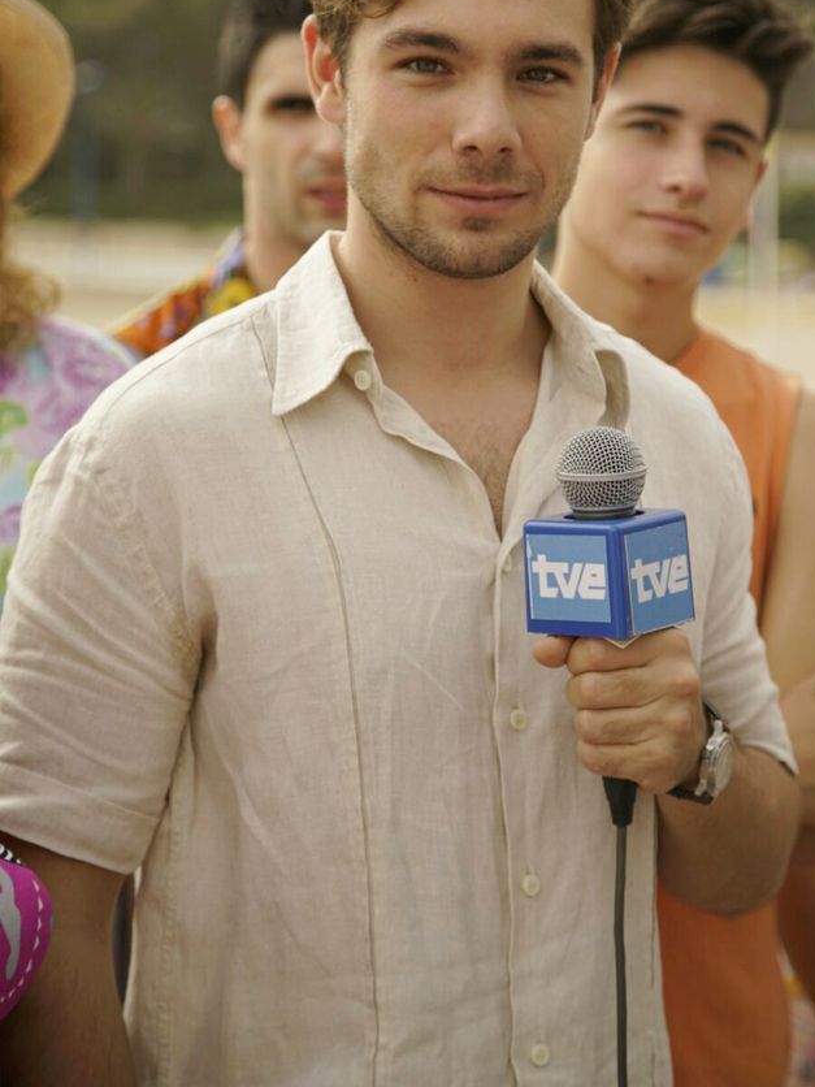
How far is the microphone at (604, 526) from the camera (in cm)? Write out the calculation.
Edges: (611, 427), (611, 643)
True size across the view ≈ 22.4 cm
Size in the image = 643 - 427 = 216 px
Focal length ≈ 1800 px
Distance from the camera = focal length × true size / size in the image = 1800 × 22.4 / 216 = 186.7 cm
